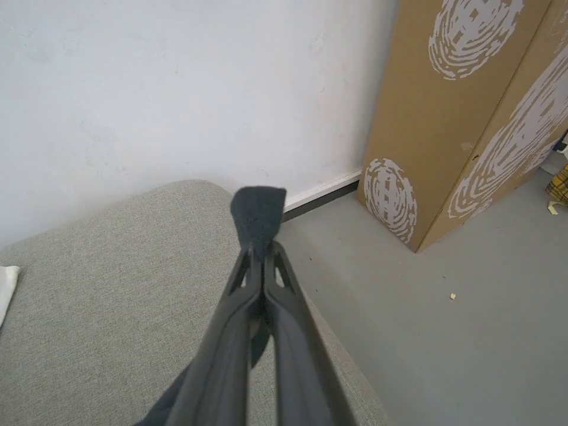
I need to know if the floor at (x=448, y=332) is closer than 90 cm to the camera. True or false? True.
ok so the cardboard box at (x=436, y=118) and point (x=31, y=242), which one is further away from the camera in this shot The cardboard box at (x=436, y=118).
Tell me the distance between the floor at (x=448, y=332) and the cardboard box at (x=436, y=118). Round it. 44 cm.
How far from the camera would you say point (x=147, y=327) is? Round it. 31 cm.
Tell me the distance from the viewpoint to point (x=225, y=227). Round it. 42 cm.
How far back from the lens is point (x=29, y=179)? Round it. 45 cm.
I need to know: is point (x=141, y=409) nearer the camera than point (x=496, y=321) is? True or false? True.
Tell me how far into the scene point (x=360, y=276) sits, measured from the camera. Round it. 74 cm.
